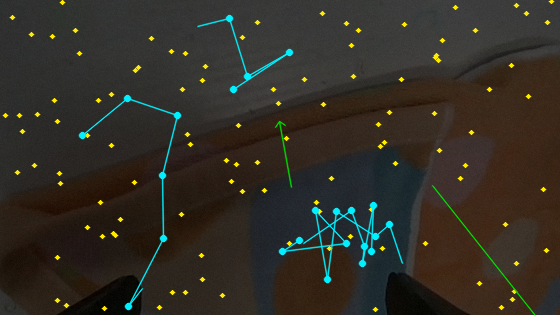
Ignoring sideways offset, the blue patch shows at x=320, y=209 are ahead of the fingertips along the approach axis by 6.2 cm.
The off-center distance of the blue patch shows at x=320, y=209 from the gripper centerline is 2.2 cm to the right.
